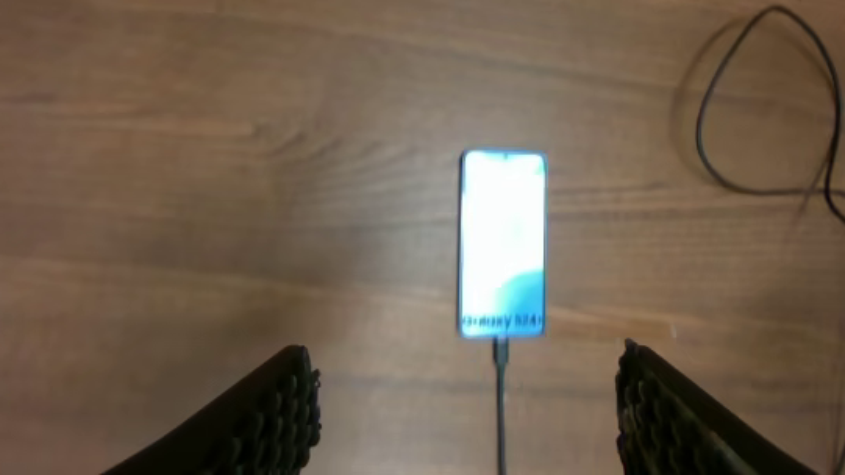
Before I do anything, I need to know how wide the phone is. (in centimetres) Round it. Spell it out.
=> Seven centimetres.
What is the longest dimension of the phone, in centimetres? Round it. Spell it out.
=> Sixteen centimetres.
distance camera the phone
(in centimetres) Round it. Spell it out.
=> Forty-four centimetres.
